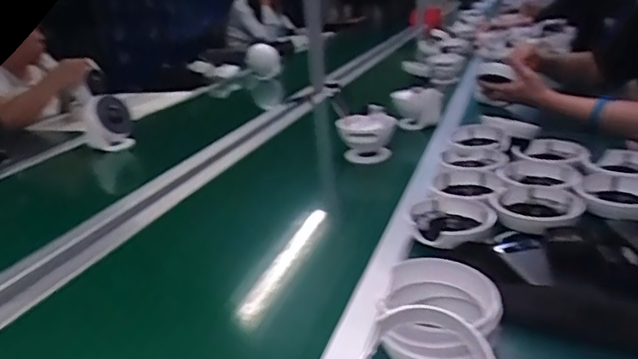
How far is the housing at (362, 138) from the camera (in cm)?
106.8
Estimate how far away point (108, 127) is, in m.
1.27
